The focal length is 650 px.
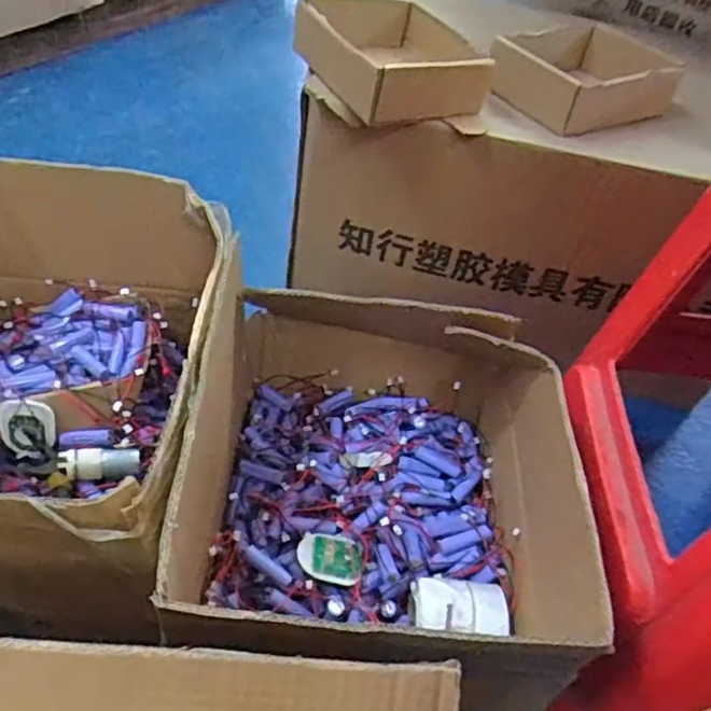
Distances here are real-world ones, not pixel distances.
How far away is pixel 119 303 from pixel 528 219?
17.55 inches

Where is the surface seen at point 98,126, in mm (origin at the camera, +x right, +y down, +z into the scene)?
(-462, -411, 1166)

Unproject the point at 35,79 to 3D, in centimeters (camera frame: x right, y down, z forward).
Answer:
(-61.7, -53.2, 125.0)

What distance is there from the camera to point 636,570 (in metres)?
0.47

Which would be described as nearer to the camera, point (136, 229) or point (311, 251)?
point (136, 229)

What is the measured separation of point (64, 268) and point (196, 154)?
19.55 inches

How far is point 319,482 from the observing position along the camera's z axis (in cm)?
64.5

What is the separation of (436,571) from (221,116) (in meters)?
0.95

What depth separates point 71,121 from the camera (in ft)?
3.86

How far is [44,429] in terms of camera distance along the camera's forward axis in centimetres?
60.3

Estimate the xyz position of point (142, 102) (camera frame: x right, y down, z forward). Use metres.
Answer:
(-0.406, -0.482, 1.238)

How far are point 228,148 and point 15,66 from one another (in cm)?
47.7

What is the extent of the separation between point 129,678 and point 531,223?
565 mm

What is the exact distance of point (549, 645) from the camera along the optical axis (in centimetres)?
37.2

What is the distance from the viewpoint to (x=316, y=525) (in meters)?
0.61

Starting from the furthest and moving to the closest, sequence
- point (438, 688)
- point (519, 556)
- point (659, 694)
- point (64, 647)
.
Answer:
point (519, 556)
point (659, 694)
point (438, 688)
point (64, 647)

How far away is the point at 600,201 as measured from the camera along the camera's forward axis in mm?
643

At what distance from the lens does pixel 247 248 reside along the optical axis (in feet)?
3.23

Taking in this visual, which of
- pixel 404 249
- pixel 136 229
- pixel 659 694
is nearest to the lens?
pixel 659 694

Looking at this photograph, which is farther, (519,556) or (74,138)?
(74,138)

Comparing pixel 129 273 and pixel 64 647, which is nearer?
pixel 64 647

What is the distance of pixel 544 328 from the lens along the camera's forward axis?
2.578 feet

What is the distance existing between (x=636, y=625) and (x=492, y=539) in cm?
16.0
